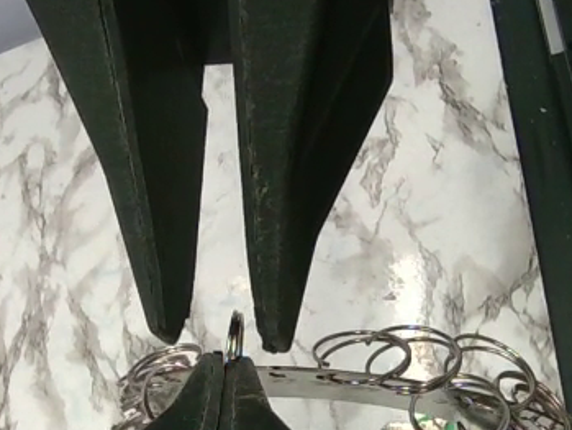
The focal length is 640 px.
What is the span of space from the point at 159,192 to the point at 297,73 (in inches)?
1.61

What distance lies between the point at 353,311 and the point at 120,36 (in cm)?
40.5

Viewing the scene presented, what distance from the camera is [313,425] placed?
0.474m

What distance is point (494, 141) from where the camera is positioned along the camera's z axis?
520 mm

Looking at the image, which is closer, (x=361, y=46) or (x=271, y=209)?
(x=271, y=209)

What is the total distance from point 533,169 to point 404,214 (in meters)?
0.101

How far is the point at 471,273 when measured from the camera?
1.576ft

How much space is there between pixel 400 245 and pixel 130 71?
16.07 inches

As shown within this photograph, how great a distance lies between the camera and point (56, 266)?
0.645 metres

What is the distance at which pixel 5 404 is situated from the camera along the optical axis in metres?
0.595

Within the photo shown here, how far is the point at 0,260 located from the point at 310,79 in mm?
646

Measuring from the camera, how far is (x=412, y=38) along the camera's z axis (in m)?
0.595

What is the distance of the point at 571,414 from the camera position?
414 mm

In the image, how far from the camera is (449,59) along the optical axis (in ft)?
1.869

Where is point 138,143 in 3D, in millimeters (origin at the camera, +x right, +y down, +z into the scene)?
(-29, -14, 127)

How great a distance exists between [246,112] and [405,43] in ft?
1.661

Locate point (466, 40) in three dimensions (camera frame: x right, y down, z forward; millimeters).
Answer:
(153, -147, 572)

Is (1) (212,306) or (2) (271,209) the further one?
(1) (212,306)

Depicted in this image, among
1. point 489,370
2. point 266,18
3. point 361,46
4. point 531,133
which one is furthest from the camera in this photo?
point 531,133

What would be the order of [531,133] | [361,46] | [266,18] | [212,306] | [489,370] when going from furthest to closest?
[212,306] > [531,133] > [489,370] > [361,46] > [266,18]

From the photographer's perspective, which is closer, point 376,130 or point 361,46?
point 361,46

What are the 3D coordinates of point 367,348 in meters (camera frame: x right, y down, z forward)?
(0.062, 0.102, 0.484)

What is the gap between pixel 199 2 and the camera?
15.7 cm
